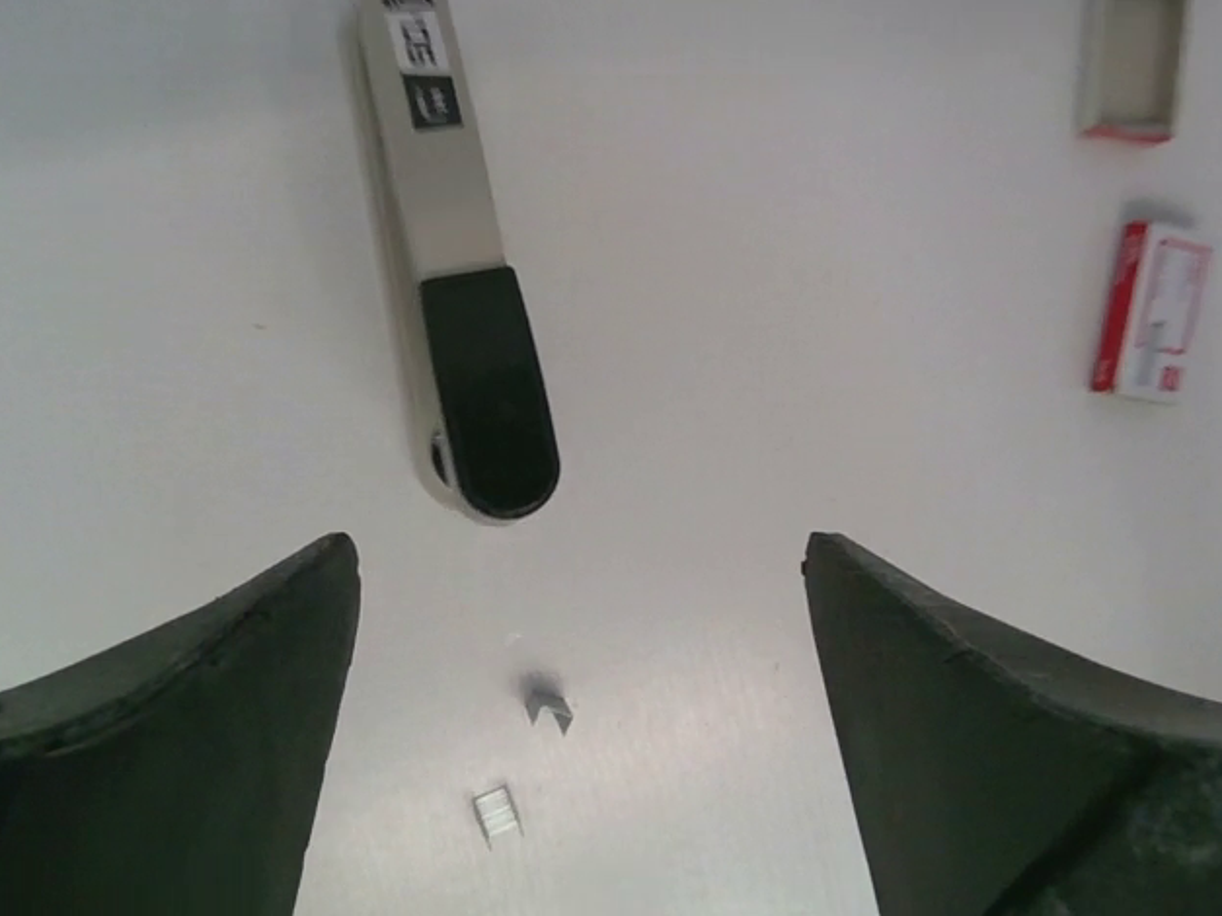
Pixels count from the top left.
In real life, the red-and-white box at (1162, 262) is about 0.067 metres long.
